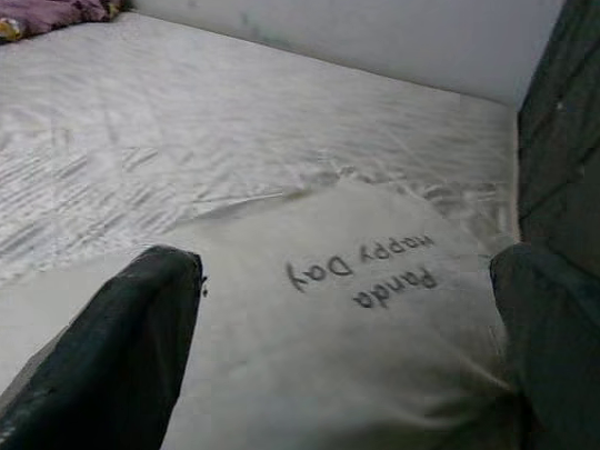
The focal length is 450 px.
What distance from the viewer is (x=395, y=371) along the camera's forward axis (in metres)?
0.325

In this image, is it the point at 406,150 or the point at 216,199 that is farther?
the point at 406,150

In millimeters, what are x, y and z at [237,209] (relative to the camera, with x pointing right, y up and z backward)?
(-67, 16, -490)

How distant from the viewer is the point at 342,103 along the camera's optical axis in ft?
3.433

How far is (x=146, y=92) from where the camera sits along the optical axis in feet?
3.254

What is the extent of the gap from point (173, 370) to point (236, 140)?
808mm

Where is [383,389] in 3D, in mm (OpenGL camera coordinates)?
(59, -115, -316)

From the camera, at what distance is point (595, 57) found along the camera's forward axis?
2.011 feet

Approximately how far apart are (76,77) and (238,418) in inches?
38.35

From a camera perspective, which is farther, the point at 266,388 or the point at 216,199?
the point at 216,199

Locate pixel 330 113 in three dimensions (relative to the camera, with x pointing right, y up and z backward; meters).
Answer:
(0.067, 0.243, -1.002)

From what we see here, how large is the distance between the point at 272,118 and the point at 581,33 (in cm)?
56.9

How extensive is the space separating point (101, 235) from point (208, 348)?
15.17 inches

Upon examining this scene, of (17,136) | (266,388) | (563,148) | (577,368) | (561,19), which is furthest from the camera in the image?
(561,19)

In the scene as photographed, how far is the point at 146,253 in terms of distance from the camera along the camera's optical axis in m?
0.091

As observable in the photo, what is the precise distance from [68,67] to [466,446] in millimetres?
1093

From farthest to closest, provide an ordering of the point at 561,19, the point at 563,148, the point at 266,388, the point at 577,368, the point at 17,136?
the point at 561,19 → the point at 17,136 → the point at 563,148 → the point at 266,388 → the point at 577,368

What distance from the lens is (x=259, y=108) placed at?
98.7 cm

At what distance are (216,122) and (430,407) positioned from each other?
72.2 centimetres

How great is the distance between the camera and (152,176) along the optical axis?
0.745m

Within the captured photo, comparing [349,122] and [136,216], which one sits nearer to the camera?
[136,216]

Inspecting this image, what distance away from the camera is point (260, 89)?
3.510ft

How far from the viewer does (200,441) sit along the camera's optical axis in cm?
26.3
